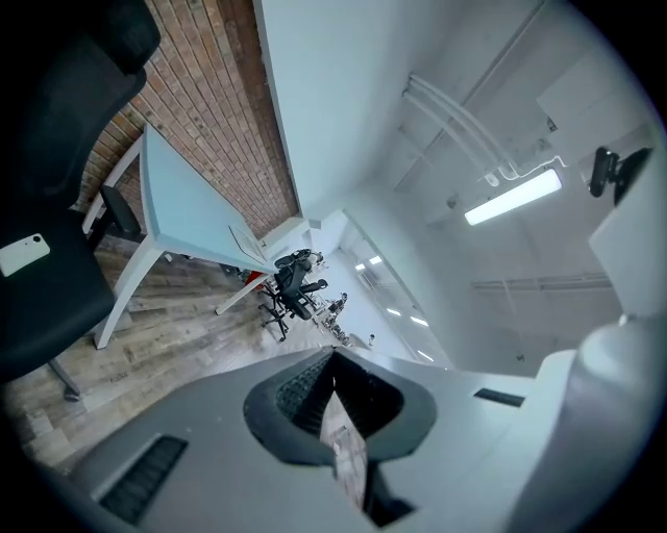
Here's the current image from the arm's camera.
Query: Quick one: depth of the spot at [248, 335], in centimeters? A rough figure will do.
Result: Roughly 161 cm from the viewpoint.
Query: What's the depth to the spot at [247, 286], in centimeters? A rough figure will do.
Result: Estimated at 140 cm.
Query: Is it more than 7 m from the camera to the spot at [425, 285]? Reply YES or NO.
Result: NO
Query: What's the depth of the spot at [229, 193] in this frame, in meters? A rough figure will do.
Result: About 1.23 m.
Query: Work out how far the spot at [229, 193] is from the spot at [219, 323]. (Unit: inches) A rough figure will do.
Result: That's roughly 49 in.
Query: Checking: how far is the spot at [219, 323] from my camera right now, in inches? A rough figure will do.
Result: Somewhere near 51 in.
